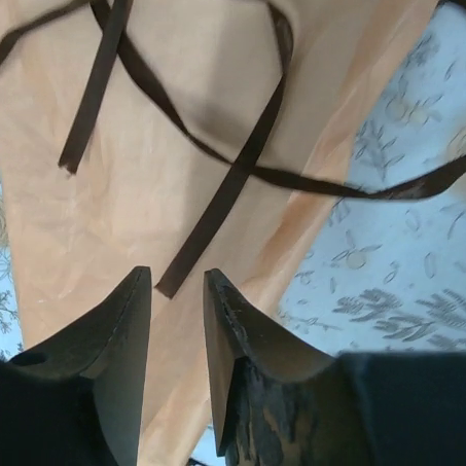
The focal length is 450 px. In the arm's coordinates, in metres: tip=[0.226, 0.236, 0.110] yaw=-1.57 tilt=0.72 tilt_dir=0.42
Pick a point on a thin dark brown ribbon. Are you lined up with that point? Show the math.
Thin dark brown ribbon: at (427, 185)
Where the gripper would land if it went straight down: (219, 238)
Error right in the picture ~ 0.089 m
Error up in the picture ~ 0.021 m
Picture right, in the arm's axes = (cos(yaw), sin(yaw)) = (cos(-1.57), sin(-1.57)) = (0.001, -1.000)
Picture up, in the arm's axes = (-sin(yaw), cos(yaw)) = (1.000, 0.001)
Move = error right * picture right + error up * picture up = 0.089 * (0.001, -1.000) + 0.021 * (1.000, 0.001) = (0.021, -0.089) m
Goal = tip + move = (0.226, 0.236) + (0.021, -0.089) = (0.247, 0.147) m
Length of the move = sqrt(0.021**2 + (-0.089)**2) = 0.091 m
Lined up (within 0.02 m)? 0.091 >= 0.02, so no
